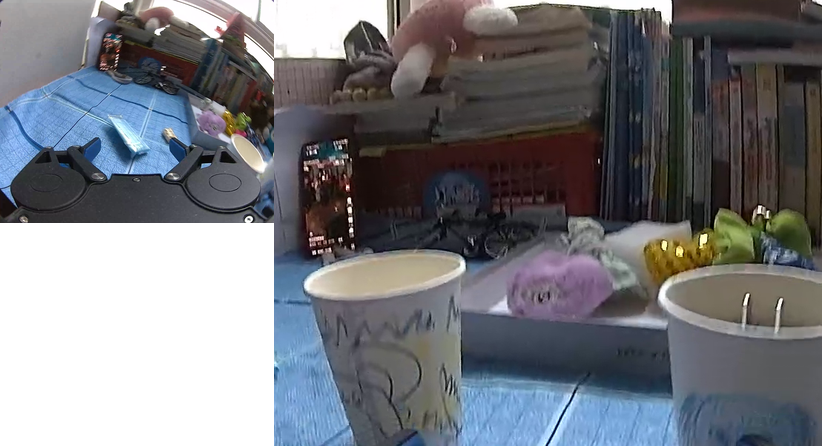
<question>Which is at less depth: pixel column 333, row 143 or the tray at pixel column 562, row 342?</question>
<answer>tray at pixel column 562, row 342</answer>
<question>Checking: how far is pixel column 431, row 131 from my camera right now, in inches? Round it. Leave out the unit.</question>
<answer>28</answer>
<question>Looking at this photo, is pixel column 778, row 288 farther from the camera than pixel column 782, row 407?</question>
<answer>yes</answer>
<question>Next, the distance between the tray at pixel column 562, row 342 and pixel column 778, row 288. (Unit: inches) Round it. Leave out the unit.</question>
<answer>6</answer>
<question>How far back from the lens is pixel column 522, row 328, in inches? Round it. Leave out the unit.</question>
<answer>13</answer>
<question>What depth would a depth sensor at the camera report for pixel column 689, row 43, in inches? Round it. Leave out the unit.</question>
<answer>25</answer>
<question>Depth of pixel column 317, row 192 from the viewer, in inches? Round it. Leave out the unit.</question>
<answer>28</answer>
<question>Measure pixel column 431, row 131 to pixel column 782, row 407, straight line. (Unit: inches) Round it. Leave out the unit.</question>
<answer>25</answer>
